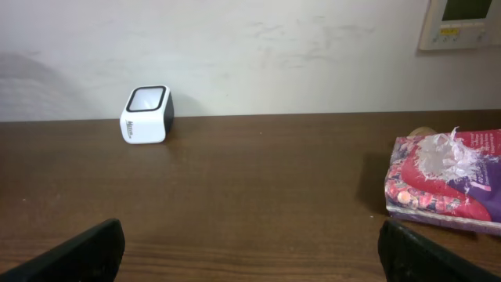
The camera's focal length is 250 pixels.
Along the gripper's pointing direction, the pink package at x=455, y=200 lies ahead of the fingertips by 14.1 centimeters.
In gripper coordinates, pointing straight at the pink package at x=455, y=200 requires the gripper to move down.
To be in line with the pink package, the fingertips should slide 21.4 centimeters right.
